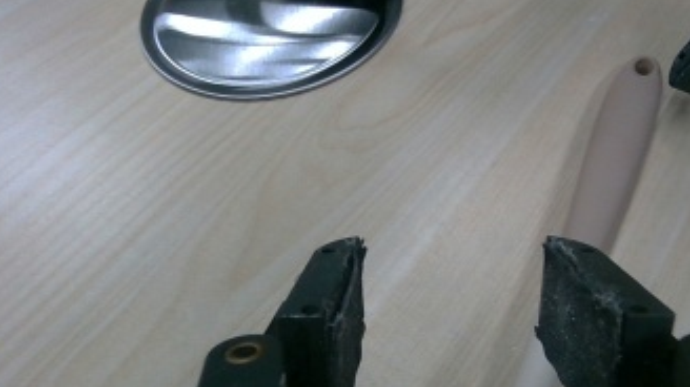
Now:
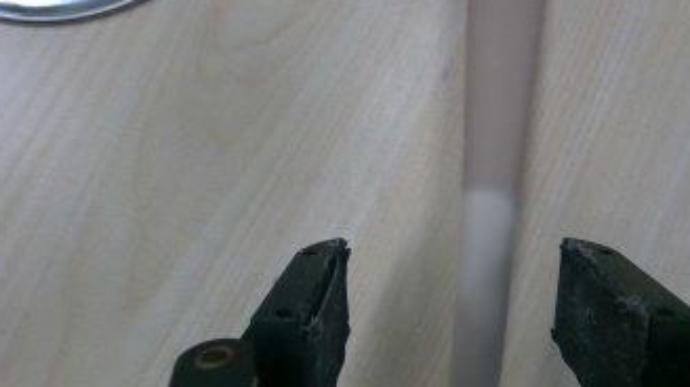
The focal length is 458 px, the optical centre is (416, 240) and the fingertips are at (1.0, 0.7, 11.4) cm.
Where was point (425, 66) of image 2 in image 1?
[480, 157]
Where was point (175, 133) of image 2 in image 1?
[294, 175]
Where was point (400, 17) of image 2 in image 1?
[467, 126]
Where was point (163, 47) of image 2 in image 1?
[299, 122]
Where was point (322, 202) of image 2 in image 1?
[391, 234]
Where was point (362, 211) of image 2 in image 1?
[420, 244]
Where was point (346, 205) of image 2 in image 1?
[409, 238]
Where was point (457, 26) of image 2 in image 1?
[506, 136]
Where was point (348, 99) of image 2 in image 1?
[422, 170]
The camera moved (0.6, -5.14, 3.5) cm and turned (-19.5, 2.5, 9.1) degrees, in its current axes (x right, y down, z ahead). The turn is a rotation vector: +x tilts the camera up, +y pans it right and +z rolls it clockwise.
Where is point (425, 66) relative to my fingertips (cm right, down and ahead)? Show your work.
In image 1: (480, 157)
Lens distortion: small
Without the rotation = (480, 157) rotated by (19.5, -2.5, -9.1) degrees = (438, -30)
Parallax in y = -30 - 66 = -96 px
Pixels from centre = -30 - 240 = -270 px
Depth = (focal length · move down - pixels from centre · move ahead) / parallax = (458 · (-5.14) - (-270) · 3.5) / (-96) = (-2354.12 - (-945)) / (-96) = -1409.12 / (-96) = 14.7 cm
Right of the camera = (x - centre x) · depth / focal length = (425 - 416) · 14.7 / 458 = 0.3 cm
Down from the camera = (y - centre y) · depth / focal length = (66 - 240) · 14.7 / 458 = -5.6 cm
Offset = (right, down, depth) - fingertips = (0.3, -5.6, 14.7) - (1.0, 0.7, 11.4) = (-0.7, -6.3, 3.3) cm
Between the fingers? no
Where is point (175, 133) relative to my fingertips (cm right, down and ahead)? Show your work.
In image 1: (294, 175)
Lens distortion: small
Without the rotation = (294, 175) rotated by (19.5, -2.5, -9.1) degrees = (234, 25)
Parallax in y = 25 - 133 = -108 px
Pixels from centre = 25 - 240 = -215 px
Depth = (focal length · move down - pixels from centre · move ahead) / parallax = (458 · (-5.14) - (-215) · 3.5) / (-108) = (-2354.12 - (-752.5)) / (-108) = -1601.62 / (-108) = 14.8 cm
Right of the camera = (x - centre x) · depth / focal length = (175 - 416) · 14.8 / 458 = -7.8 cm
Down from the camera = (y - centre y) · depth / focal length = (133 - 240) · 14.8 / 458 = -3.5 cm
Offset = (right, down, depth) - fingertips = (-7.8, -3.5, 14.8) - (1.0, 0.7, 11.4) = (-8.8, -4.2, 3.4) cm
Between the fingers? no
